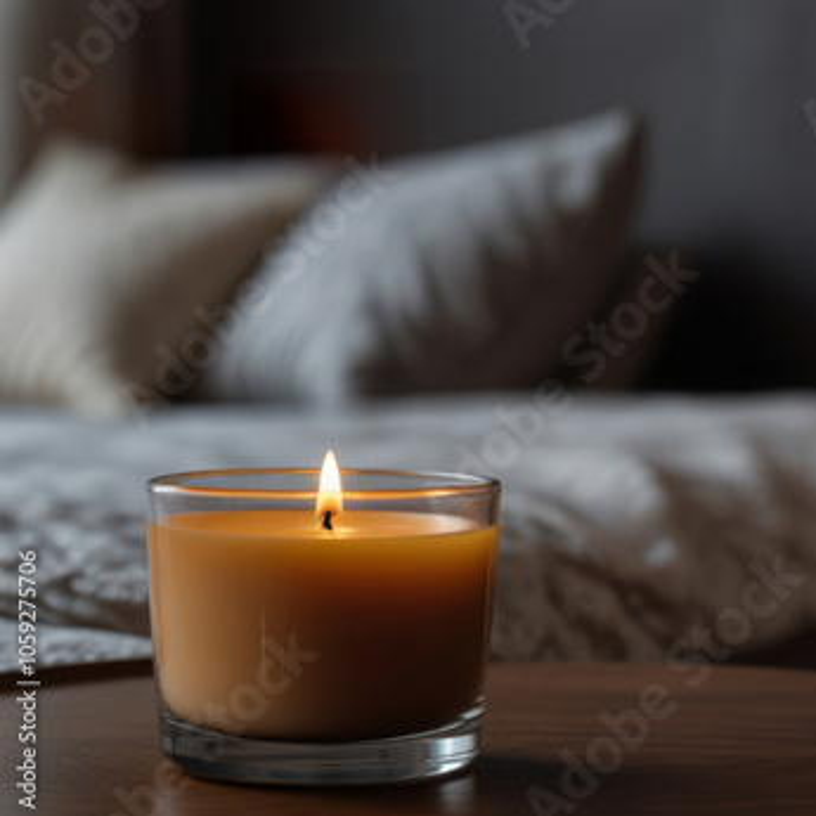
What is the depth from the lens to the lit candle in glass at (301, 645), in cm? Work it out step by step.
Edge pixels: (150, 625), (491, 625)
Physical span across the view ≈ 8.5 cm
Span in pixels = 491 − 150 = 341 px
Focal length ≈ 2880 px
Depth = focal length × physical span / span in pixels = 2880 × 8.5 / 341 = 71.8 cm
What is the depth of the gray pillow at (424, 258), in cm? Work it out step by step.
Edge pixels: (216, 337), (624, 242)
Physical span across the view ≈ 30.5 cm
Span in pixels = √((624 − 216)² + (337 − 242)²) = 419 px
Depth = focal length × physical span / span in pixels = 2880 × 30.5 / 419 = 209.6 cm
